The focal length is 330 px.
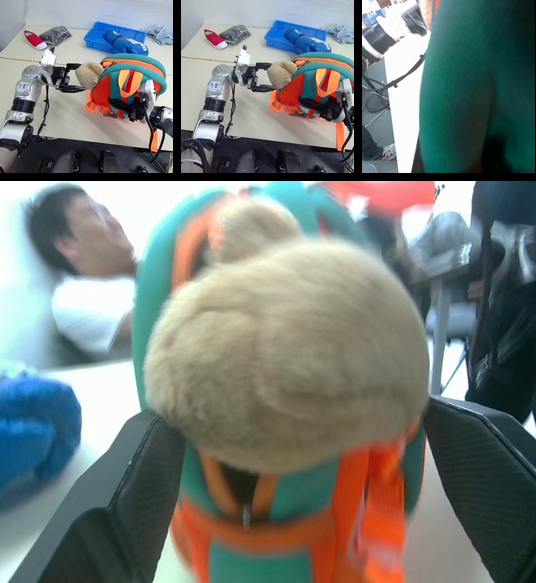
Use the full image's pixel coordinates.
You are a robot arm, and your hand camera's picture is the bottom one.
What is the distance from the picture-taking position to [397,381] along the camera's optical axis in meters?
0.078

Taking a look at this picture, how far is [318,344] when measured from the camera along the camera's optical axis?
0.226 ft

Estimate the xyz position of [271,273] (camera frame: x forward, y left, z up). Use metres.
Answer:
(0.074, -0.001, 0.025)

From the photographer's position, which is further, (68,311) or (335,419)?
(68,311)

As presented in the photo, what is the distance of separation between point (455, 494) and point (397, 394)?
0.029 metres

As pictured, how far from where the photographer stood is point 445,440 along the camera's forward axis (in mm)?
83

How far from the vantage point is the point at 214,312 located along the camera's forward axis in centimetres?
7.5

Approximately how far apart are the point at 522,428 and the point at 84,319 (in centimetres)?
95.3

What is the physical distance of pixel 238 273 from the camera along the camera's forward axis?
0.251 ft

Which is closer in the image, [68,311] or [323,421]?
[323,421]

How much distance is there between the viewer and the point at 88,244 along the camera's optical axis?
0.873 metres

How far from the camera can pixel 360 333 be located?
71 mm

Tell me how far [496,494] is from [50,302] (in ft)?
3.366

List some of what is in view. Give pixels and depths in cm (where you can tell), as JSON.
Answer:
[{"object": "bear", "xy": [285, 350], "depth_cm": 6.8}, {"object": "person", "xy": [84, 274]}]

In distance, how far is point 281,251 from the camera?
3.04 inches

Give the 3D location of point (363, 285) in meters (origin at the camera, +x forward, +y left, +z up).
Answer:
(0.071, -0.021, 0.021)

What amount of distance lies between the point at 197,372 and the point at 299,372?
0.076 ft
